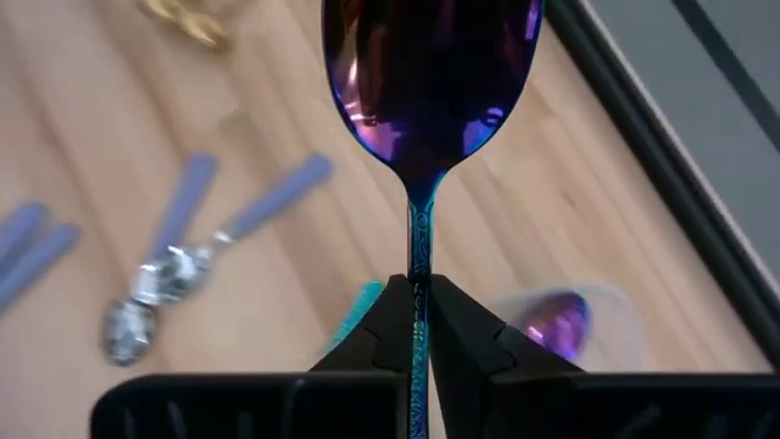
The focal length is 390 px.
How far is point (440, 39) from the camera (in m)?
0.09
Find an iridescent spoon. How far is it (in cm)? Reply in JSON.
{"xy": [429, 56], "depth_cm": 8.9}
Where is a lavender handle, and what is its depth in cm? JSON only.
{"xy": [312, 172], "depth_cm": 29.6}
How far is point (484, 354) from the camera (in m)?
0.07
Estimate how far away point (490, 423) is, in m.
0.06
